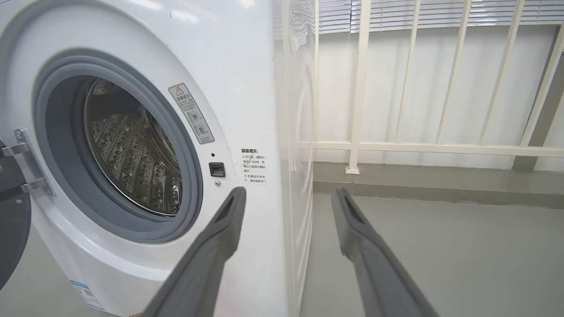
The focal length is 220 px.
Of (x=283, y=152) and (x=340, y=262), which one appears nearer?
(x=283, y=152)

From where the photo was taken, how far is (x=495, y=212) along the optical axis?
94.0 centimetres

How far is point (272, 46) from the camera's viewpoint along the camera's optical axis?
0.714 ft

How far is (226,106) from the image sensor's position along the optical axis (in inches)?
9.88

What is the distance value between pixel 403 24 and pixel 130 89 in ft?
3.851

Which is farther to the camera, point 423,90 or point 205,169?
point 423,90

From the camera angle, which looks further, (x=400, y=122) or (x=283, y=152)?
(x=400, y=122)

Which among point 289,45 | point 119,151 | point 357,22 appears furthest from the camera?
point 357,22

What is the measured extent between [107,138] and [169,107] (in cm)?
45.7

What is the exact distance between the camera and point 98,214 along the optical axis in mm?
428

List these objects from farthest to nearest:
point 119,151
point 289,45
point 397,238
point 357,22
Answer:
point 357,22 > point 397,238 > point 119,151 > point 289,45

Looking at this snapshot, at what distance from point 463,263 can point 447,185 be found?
46.9 cm

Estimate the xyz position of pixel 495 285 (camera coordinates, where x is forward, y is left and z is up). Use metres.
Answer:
(0.615, -0.652, -0.330)

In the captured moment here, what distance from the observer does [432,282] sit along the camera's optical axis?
0.648 meters

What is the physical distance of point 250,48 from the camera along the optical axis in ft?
0.723

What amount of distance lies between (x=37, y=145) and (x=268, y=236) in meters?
0.471

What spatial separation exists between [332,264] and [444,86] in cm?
105.5

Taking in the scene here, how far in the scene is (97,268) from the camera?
0.479 metres

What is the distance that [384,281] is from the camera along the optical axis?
6.1 cm

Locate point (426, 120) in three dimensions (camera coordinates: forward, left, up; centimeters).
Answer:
(113.5, -78.3, 30.4)

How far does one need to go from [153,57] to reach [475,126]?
4.718 ft

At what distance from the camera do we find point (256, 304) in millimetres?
398

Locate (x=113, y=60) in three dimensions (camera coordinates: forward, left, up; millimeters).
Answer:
(281, 223, 156)
